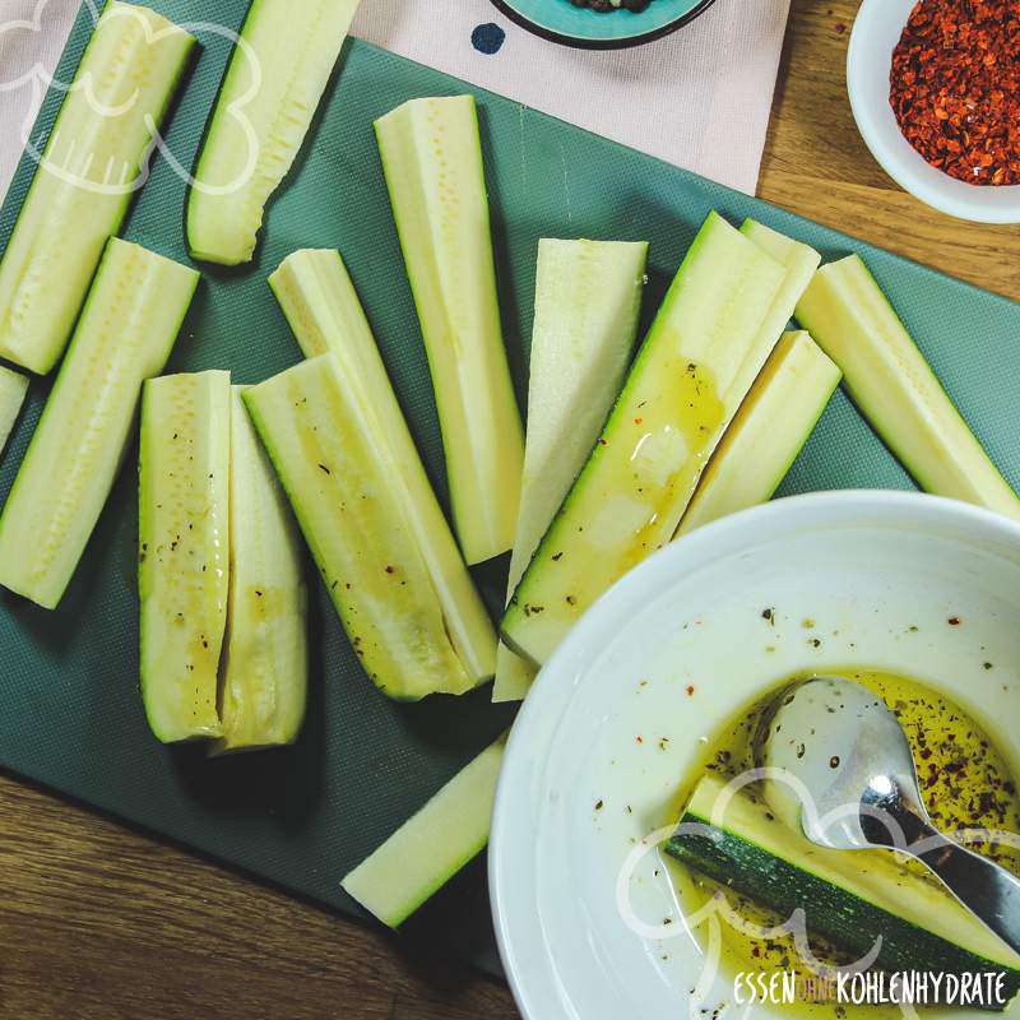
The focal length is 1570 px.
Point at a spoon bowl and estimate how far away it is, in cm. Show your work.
Position in the image: (833, 759)
Endpoints: (812, 677), (856, 848)
Size in pixels = sqrt((856 - 812)^2 + (848 - 677)^2) = 177 px
Physical size: about 3.9 cm
Depth = focal length * physical size / size in pixels = 1570 * 3.9 / 177 = 34.6 cm
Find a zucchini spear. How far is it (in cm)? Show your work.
Position in the image: (459, 310)
Endpoints: (425, 100), (497, 555)
Size in pixels = sqrt((497 - 425)^2 + (555 - 100)^2) = 461 px
Physical size: about 11.3 cm
Depth = focal length * physical size / size in pixels = 1570 * 11.3 / 461 = 38.5 cm
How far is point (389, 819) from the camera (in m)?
0.393
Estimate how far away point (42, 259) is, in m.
0.388
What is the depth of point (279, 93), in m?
0.388
